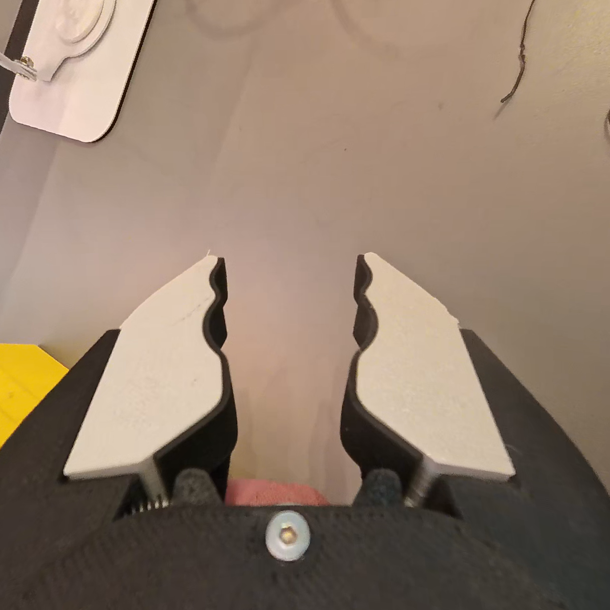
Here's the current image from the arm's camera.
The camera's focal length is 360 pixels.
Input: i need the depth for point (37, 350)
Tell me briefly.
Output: Roughly 30.5 cm from the viewpoint.
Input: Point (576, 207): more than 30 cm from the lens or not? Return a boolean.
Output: False
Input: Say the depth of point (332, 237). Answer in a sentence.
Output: It's about 22.0 cm away.
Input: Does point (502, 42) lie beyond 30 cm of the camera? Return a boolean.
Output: False
